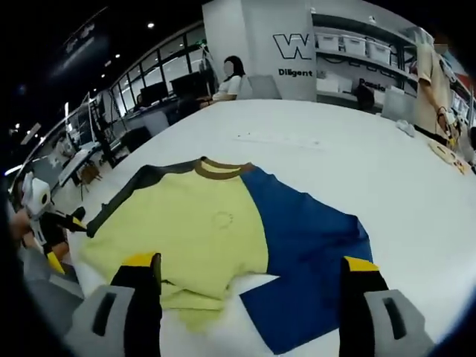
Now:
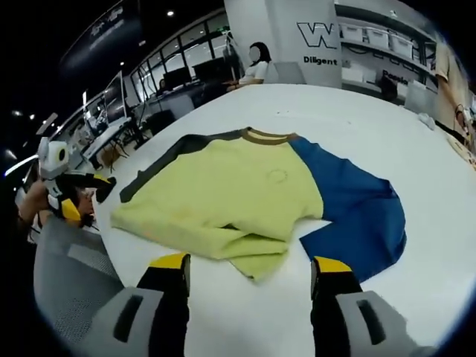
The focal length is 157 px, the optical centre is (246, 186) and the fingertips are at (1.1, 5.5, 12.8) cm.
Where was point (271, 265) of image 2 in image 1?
[207, 321]
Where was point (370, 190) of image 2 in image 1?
[331, 233]
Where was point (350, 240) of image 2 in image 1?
[298, 298]
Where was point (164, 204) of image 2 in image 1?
[119, 246]
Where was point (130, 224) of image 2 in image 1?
[93, 263]
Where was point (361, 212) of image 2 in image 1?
[314, 264]
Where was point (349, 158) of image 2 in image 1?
[310, 192]
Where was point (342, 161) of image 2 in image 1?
[301, 196]
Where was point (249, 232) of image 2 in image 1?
[183, 288]
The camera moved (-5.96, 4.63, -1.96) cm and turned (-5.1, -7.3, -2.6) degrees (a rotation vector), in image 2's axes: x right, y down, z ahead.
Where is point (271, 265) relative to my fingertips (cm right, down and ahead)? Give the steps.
In image 1: (207, 321)
Lens distortion: too large to triangulate
Depth ≈ 15.8 cm
Right of the camera ≈ 2.7 cm
Down from the camera ≈ 8.9 cm
From the fingertips = (right, down, depth) - fingertips = (2.7, 8.9, 15.8) - (1.1, 5.5, 12.8) = (1.6, 3.4, 3.0) cm
Between the fingers? no
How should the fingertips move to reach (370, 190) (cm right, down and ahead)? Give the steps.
In image 1: (331, 233)
Lens distortion: too large to triangulate
Depth ≈ 19.2 cm
Right of the camera ≈ 19.6 cm
Down from the camera ≈ 0.7 cm
From the fingertips = (right, down, depth) - fingertips = (19.6, 0.7, 19.2) - (1.1, 5.5, 12.8) = (18.5, -4.8, 6.4) cm
Between the fingers? no
